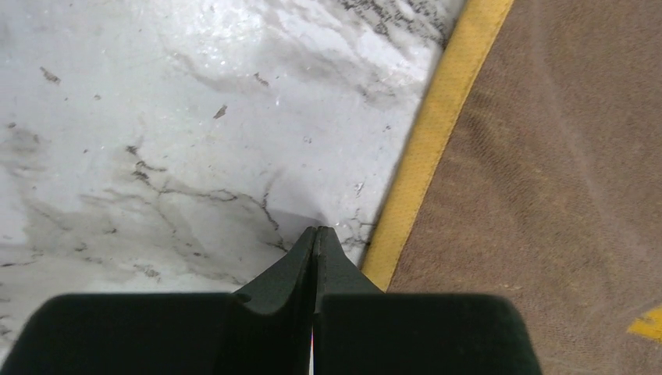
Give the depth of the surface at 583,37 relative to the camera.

14.7 cm from the camera.

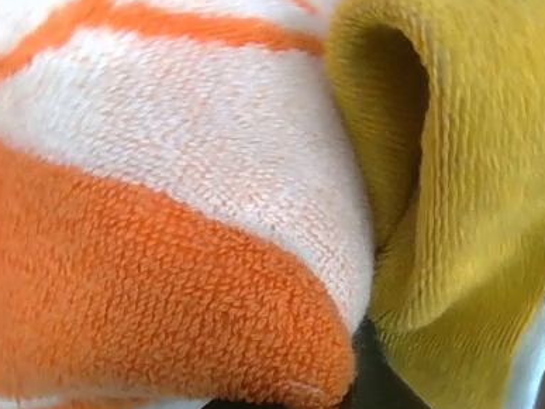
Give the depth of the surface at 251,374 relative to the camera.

9.0 cm from the camera.

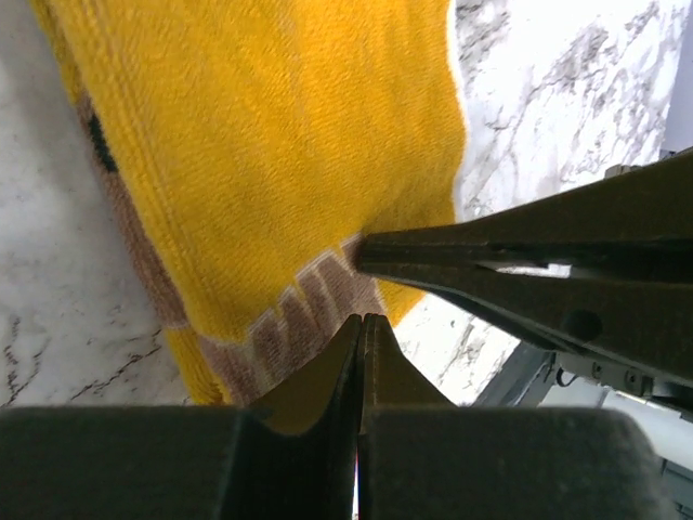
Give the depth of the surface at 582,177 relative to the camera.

37.5 cm from the camera.

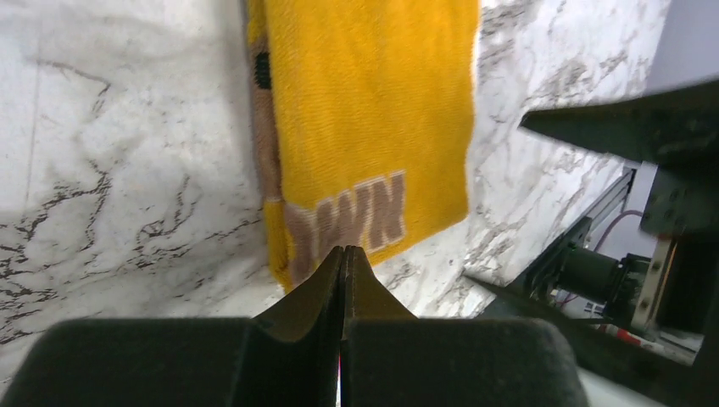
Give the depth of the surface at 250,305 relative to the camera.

16.3 cm from the camera.

